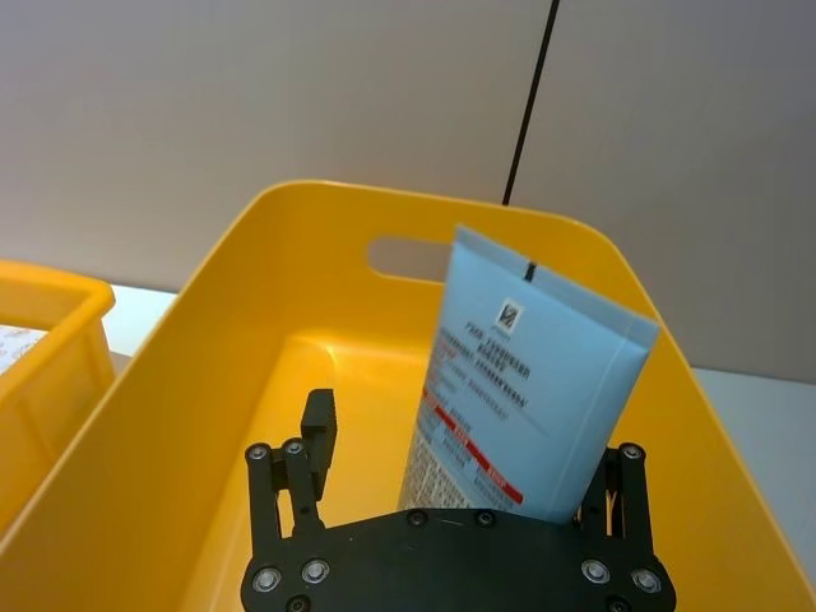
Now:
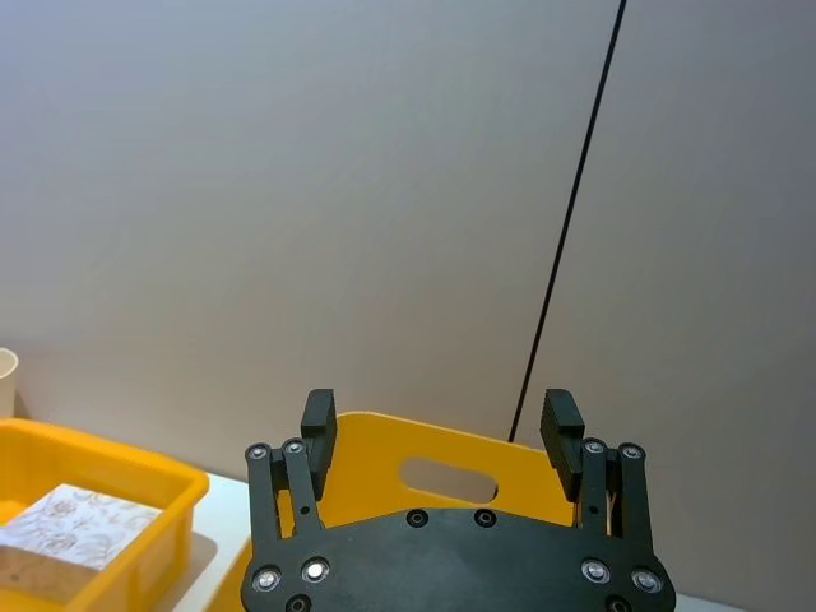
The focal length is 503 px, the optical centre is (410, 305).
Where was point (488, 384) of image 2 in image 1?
[475, 131]
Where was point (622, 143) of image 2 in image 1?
out of view
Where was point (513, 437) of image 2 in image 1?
[508, 202]
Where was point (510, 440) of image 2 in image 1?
[506, 202]
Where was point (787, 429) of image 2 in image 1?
out of view
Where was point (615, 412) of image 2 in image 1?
[641, 155]
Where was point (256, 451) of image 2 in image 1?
on the gripper
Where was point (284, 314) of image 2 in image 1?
[177, 51]
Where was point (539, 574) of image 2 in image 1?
on the gripper
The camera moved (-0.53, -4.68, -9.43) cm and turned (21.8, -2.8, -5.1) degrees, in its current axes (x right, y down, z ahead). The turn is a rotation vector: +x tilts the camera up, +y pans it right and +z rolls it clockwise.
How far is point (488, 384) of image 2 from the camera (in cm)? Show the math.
Match in image 1: (475, 131)
Lens distortion: small
Without the rotation = (475, 131) rotated by (-21.8, 2.8, 5.1) degrees = (503, 335)
Parallax in y = 335 - 384 = -49 px
Pixels from centre = 335 - 305 = 30 px
Depth = (focal length * move down - pixels from centre * move ahead) / parallax = (503 * (-4.68) - 30 * (-9.43)) / (-49) = (-2354.04 - (-282.9)) / (-49) = -2071.14 / (-49) = 42.3 cm
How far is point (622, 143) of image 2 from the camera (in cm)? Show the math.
Match in image 1: out of view, so can't triangulate
Depth ~ 35.5 cm
